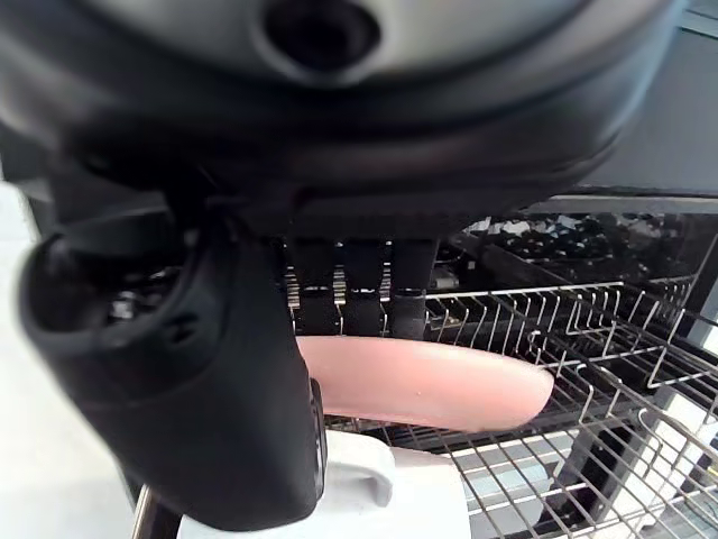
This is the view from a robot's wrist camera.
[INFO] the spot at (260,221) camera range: 6.3 cm
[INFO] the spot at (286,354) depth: 7.6 cm
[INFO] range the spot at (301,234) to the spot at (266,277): 1.4 cm
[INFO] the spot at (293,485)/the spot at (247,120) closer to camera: the spot at (247,120)
